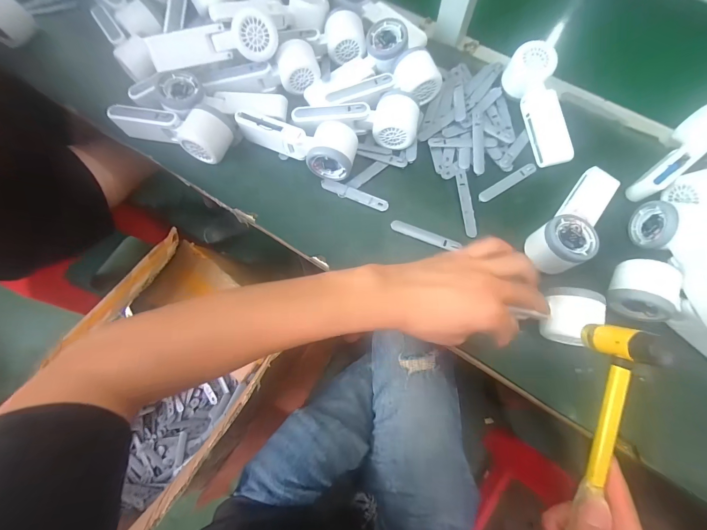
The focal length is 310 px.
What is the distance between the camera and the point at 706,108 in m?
0.400

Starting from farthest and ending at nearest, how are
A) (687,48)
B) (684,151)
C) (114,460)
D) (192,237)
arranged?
1. (192,237)
2. (687,48)
3. (684,151)
4. (114,460)

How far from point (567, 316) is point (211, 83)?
53.6cm

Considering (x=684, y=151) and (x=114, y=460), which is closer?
(x=114, y=460)

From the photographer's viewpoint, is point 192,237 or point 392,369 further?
point 192,237

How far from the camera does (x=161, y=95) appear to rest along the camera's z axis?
40.1cm

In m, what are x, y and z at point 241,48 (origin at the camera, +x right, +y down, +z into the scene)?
(-0.145, -0.282, 0.404)

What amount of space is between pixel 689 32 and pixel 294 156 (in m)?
0.713

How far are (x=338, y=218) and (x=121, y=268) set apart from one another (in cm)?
67.4

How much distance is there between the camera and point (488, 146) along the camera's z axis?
1.409 feet

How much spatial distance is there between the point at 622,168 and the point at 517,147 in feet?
0.548

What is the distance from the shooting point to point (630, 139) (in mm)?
435

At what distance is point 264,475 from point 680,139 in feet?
2.373

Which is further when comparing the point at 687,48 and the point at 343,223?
the point at 687,48

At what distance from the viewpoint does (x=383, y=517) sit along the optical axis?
1.304ft

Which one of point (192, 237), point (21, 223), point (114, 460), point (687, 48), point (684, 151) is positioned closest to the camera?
point (114, 460)

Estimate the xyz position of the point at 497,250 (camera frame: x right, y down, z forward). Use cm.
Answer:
(13.1, -1.3, 28.2)

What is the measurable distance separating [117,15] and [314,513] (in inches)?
29.12

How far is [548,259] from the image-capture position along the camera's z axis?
0.361 m

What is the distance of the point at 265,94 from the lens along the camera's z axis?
1.448ft

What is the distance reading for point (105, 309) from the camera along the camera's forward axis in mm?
568

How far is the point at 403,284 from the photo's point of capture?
0.274 meters

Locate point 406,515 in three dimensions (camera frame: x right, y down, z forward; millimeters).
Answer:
(68, 317, 395)
